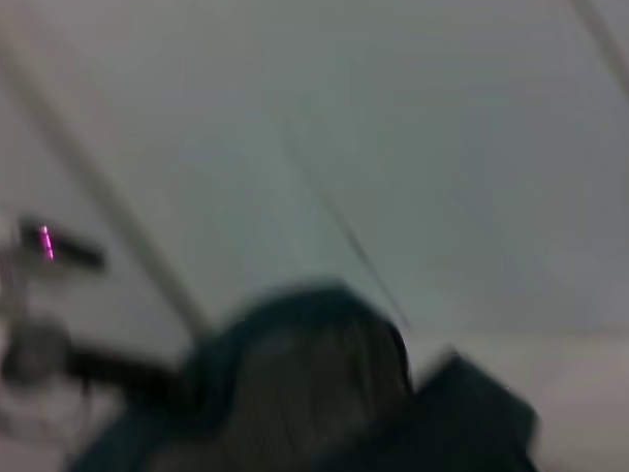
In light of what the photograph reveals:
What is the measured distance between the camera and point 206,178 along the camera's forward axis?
0.977m

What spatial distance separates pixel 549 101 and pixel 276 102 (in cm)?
33.5

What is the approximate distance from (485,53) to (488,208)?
13.9cm

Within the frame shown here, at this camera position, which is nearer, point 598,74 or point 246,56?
point 598,74

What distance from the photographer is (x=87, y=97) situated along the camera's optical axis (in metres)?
1.232

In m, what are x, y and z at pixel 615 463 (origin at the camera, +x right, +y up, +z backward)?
(0.193, -0.146, -0.402)

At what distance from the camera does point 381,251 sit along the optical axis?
69.0cm

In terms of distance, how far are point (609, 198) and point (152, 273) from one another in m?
1.262

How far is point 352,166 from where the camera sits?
63.7cm

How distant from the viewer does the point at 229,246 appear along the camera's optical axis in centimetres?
106.1

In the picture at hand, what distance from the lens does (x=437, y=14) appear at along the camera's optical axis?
44.7 centimetres

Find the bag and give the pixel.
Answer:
[291, 405]

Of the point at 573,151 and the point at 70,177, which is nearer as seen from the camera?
the point at 573,151

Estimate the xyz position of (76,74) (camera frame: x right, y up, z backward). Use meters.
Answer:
(-0.455, 0.309, -1.215)

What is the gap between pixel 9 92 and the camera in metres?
1.413

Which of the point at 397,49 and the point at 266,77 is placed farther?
the point at 266,77

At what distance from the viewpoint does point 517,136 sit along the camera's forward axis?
461mm

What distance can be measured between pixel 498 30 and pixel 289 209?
1.450 ft
